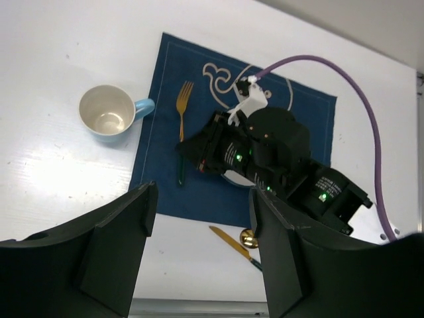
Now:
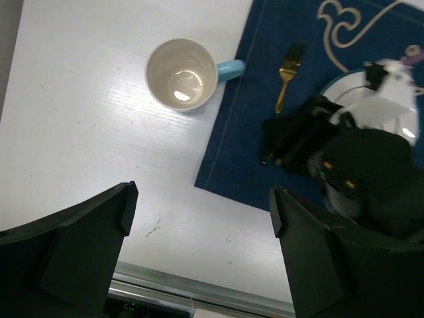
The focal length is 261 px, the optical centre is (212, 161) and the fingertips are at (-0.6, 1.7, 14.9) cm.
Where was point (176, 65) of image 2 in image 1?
[101, 107]
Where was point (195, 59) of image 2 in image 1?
[116, 101]
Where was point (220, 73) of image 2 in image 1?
[137, 109]
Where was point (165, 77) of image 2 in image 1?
[93, 118]
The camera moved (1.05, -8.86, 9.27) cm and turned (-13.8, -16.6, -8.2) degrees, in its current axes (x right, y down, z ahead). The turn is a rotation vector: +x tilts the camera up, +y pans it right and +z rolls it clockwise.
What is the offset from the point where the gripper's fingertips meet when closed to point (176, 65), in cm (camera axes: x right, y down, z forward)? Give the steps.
Same point in image 1: (101, 107)
Lens distortion: small
With the camera's turn undone = (101, 107) rotated by (13.8, 16.6, 8.2) degrees = (190, 33)
Parallax in y = 33 − 65 = -32 px
Pixels from centre = 33 − 161 = -128 px
Depth = (focal length × move down − pixels from centre × move ahead) / parallax = (261 × (-8.86) − (-128) × 9.27) / (-32) = (-2312.46 − (-1186.56)) / (-32) = -1125.9 / (-32) = 35.2 cm
Right of the camera = (x − centre x) × depth / focal length = (176 − 212) × 35.2 / 261 = -4.9 cm
Down from the camera = (y − centre y) × depth / focal length = (65 − 161) × 35.2 / 261 = -12.9 cm
Offset = (right, down, depth) − fingertips = (-4.9, -12.9, 35.2) − (-0.6, 1.7, 14.9) = (-4.3, -14.6, 20.3) cm
Between the fingers? no
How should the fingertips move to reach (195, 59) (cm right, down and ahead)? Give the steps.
Same point in image 1: (116, 101)
Lens distortion: small
With the camera's turn undone = (116, 101) rotated by (13.8, 16.6, 8.2) degrees = (205, 27)
Parallax in y = 27 − 59 = -32 px
Pixels from centre = 27 − 161 = -134 px
Depth = (focal length × move down − pixels from centre × move ahead) / parallax = (261 × (-8.86) − (-134) × 9.27) / (-32) = (-2312.46 − (-1242.18)) / (-32) = -1070.28 / (-32) = 33.4 cm
Right of the camera = (x − centre x) × depth / focal length = (195 − 212) × 33.4 / 261 = -2.2 cm
Down from the camera = (y − centre y) × depth / focal length = (59 − 161) × 33.4 / 261 = -13.1 cm
Offset = (right, down, depth) − fingertips = (-2.2, -13.1, 33.4) − (-0.6, 1.7, 14.9) = (-1.6, -14.8, 18.5) cm
Between the fingers? no
